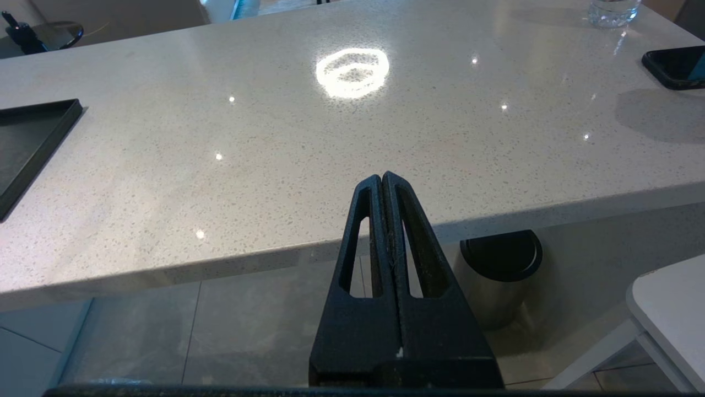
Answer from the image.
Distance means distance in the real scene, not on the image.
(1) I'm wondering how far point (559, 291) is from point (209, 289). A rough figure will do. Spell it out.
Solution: one hundred nine centimetres
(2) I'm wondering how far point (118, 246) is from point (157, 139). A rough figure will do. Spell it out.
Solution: eighteen centimetres
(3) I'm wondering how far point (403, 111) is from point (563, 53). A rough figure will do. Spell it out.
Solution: twenty-six centimetres
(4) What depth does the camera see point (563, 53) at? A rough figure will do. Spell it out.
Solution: fifty-one centimetres
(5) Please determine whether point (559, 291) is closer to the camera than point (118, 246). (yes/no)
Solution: no
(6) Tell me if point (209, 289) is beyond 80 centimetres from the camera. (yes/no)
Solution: yes
